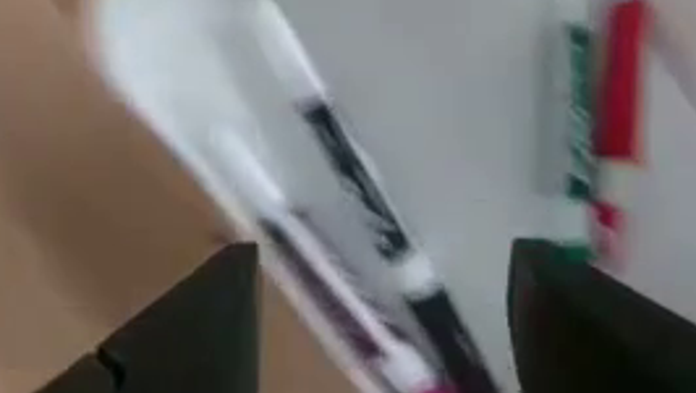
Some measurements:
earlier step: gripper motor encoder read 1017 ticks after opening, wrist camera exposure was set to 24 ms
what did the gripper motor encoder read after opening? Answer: it read 1017 ticks after opening.
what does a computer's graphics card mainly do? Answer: renders images for the display
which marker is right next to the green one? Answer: the red one
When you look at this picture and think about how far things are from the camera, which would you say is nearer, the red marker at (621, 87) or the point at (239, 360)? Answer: the point at (239, 360)
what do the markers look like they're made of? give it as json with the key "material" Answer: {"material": "plastic"}
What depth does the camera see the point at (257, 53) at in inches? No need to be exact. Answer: 9 inches
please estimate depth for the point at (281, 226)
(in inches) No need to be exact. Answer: 9 inches
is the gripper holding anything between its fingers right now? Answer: no, it doesn't seem to be
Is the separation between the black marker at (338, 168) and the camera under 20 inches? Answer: yes
